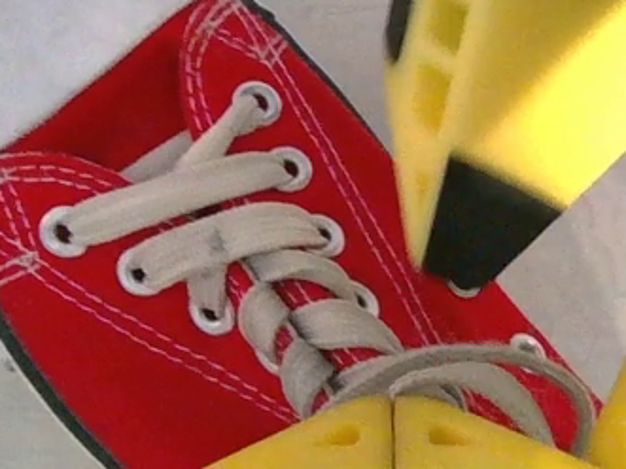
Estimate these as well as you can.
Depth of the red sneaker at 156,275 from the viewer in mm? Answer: 141
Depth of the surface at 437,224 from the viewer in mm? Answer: 112
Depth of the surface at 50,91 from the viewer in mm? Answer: 149
